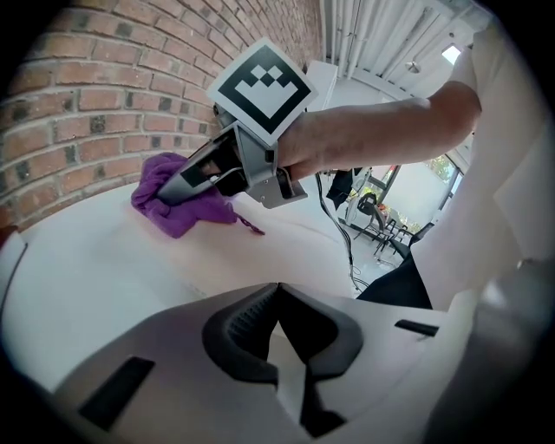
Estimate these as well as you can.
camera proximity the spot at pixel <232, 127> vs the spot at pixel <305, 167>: The spot at pixel <232, 127>.
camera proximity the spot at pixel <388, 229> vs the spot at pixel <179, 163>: The spot at pixel <179, 163>.
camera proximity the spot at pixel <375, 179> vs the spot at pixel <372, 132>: The spot at pixel <372, 132>.
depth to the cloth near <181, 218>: 14.3 cm.
